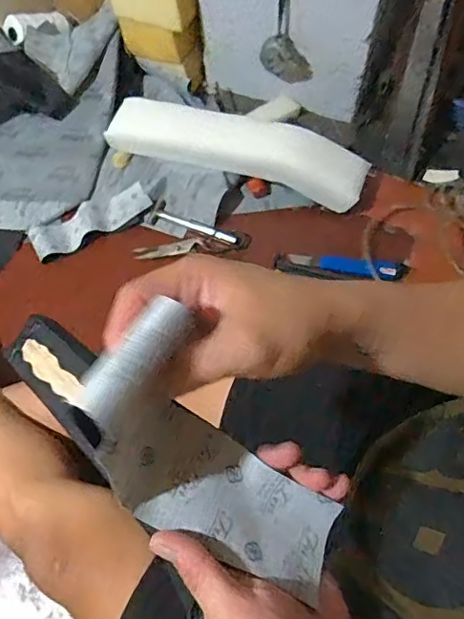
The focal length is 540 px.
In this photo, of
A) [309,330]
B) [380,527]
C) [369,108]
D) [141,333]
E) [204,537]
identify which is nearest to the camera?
[141,333]

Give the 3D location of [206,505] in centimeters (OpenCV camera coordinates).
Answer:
(-1.6, 12.2, 33.5)

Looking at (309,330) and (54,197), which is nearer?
(309,330)

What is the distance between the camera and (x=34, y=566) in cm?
55.8

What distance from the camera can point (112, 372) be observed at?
0.807 feet

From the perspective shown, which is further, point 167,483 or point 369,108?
point 369,108

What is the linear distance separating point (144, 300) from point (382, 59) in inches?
35.13

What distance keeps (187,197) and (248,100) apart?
305 millimetres

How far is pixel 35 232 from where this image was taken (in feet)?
3.195

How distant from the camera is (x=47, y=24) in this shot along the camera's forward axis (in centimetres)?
116.4

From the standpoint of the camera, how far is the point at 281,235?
986mm

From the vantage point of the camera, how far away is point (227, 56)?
3.495ft

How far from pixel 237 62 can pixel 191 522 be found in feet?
3.189

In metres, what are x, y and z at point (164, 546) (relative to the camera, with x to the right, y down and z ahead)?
(-0.039, 0.137, 0.311)

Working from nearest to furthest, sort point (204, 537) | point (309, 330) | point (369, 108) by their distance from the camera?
point (309, 330)
point (204, 537)
point (369, 108)

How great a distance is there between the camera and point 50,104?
1046mm

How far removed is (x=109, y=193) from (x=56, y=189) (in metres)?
0.114

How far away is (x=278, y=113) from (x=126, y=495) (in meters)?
0.968

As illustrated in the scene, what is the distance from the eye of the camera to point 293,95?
1083 mm

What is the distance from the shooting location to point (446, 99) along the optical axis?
103.6 centimetres

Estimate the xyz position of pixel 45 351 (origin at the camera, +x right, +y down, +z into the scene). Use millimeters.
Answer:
(-243, 54, 692)

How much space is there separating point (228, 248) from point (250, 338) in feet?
2.298

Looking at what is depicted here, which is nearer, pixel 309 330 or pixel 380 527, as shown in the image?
pixel 309 330
